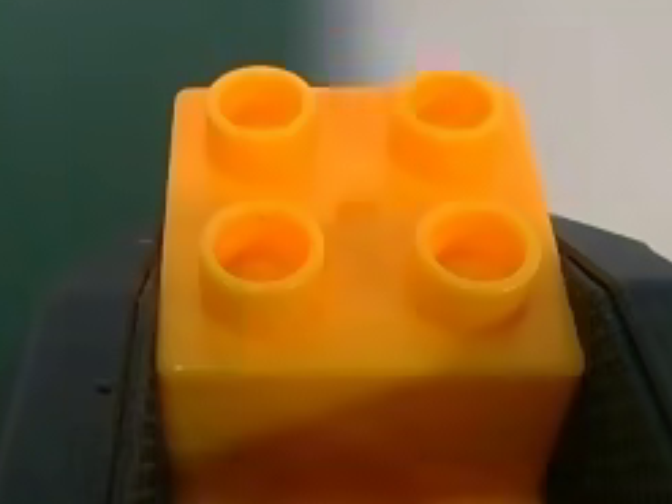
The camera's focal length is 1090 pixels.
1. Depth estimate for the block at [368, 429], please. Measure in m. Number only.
0.076
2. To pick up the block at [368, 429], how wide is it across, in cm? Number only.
2.9
